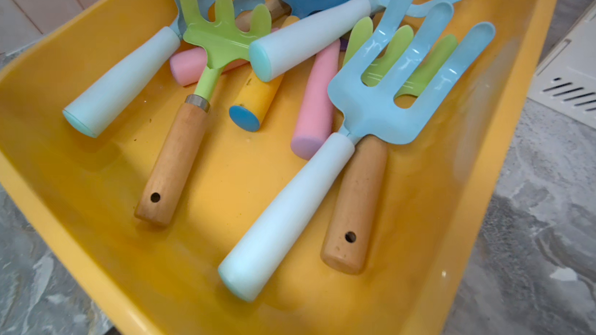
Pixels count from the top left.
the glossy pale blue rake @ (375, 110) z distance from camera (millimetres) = 142
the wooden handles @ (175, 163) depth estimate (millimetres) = 149
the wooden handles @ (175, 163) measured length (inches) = 3
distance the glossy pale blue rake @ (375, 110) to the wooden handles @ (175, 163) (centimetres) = 12
